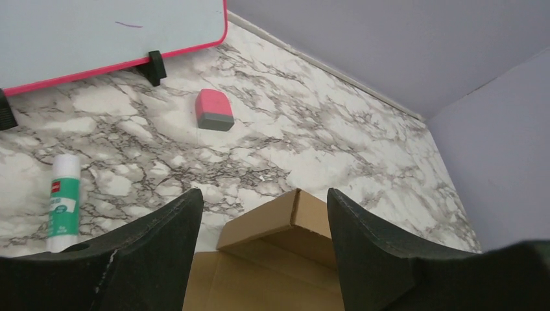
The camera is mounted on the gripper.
Quick check: is the pink eraser left or right of the hand in the frame?
1. right
2. left
Answer: 2. left
so is the box seen at 270,272 more than 0.44 metres from the fingertips in a straight line or what?
1. Yes
2. No
Answer: 2. No
In the image, should the pink eraser move up or down to reach the box seen at 270,272?
1. up
2. down
Answer: 2. down
